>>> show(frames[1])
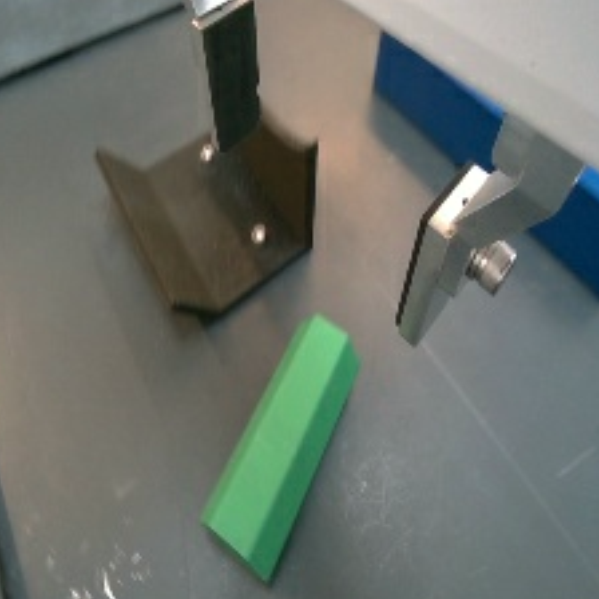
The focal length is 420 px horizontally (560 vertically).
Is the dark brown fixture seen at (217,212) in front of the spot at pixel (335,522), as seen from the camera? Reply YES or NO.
NO
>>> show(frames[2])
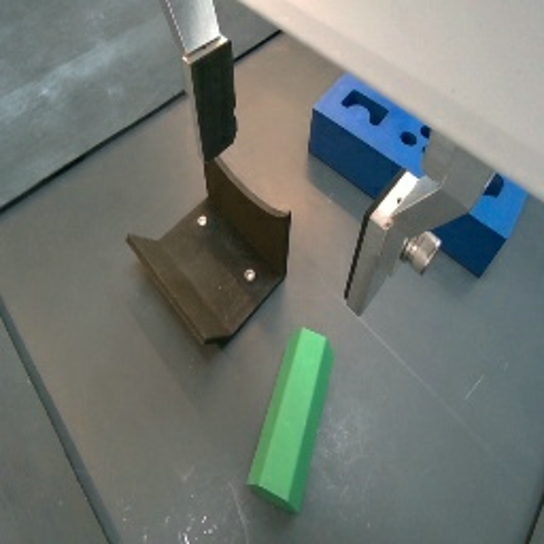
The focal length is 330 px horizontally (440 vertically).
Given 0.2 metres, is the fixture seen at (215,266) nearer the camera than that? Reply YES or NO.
NO
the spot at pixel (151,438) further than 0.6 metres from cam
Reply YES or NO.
NO
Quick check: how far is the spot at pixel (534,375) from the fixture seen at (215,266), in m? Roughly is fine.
0.31
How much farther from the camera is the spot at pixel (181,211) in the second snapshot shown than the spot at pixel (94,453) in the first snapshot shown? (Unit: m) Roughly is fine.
0.15
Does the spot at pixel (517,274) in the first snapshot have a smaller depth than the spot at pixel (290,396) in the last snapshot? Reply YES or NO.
NO
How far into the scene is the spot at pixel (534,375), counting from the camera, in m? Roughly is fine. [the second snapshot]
0.30
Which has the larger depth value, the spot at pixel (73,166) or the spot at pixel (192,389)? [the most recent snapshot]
spot at pixel (73,166)
